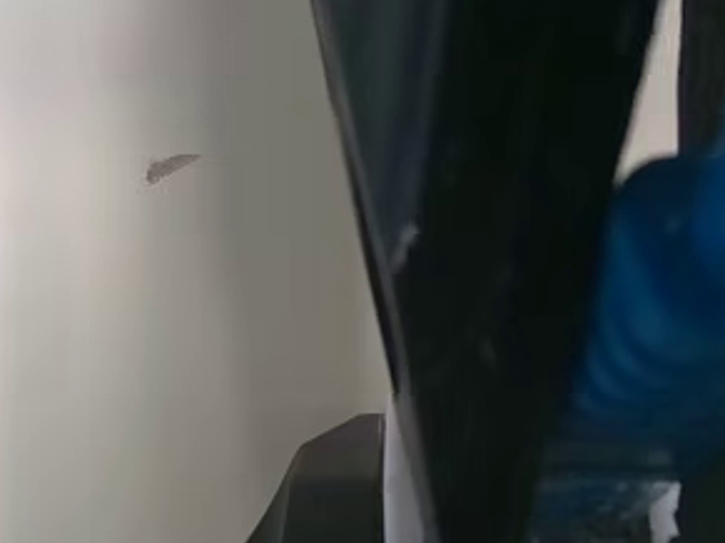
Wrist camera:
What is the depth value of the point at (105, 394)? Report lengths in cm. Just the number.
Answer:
11.6
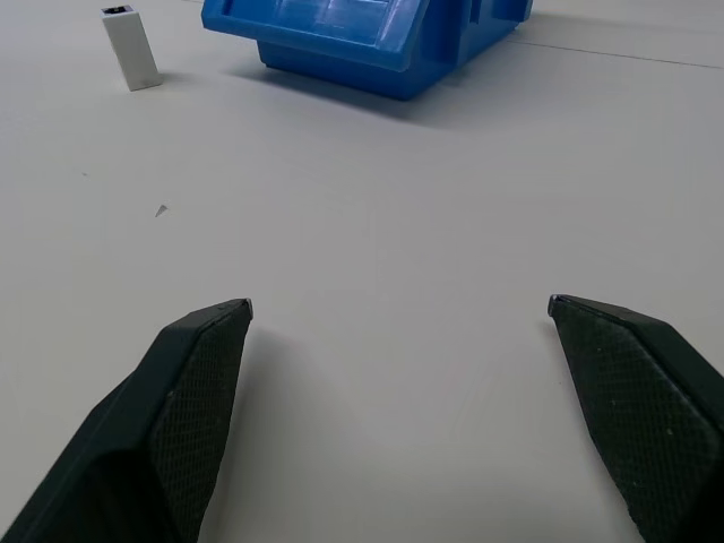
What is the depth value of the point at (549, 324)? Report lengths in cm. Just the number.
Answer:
11.0
